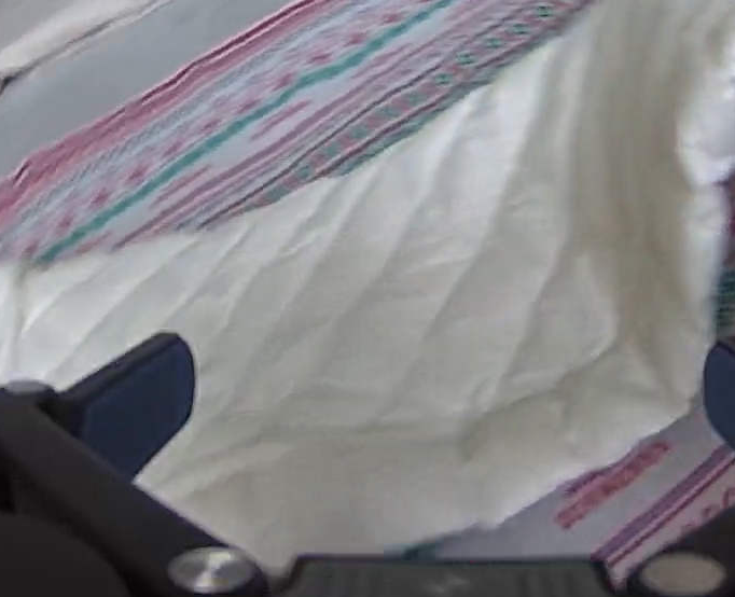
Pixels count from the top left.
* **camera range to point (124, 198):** 47.5 cm.
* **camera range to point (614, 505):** 22.0 cm.
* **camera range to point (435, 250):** 29.9 cm.
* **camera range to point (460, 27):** 44.9 cm.
